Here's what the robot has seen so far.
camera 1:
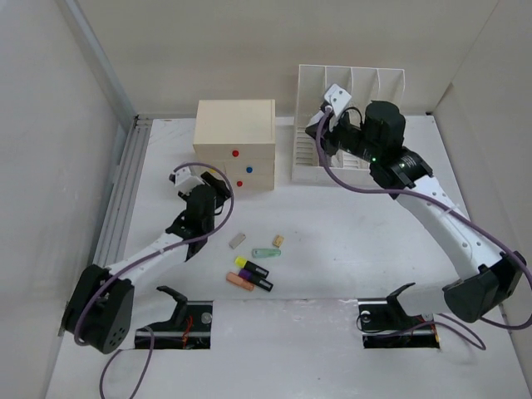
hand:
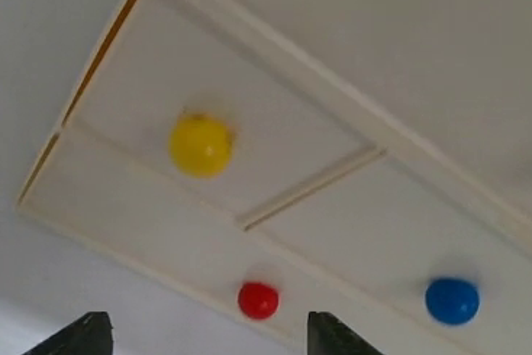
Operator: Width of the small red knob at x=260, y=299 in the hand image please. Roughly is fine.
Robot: 0.02 m.
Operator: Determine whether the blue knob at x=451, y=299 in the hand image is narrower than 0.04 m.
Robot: Yes.
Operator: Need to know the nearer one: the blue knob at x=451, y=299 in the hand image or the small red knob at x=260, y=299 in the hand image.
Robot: The blue knob.
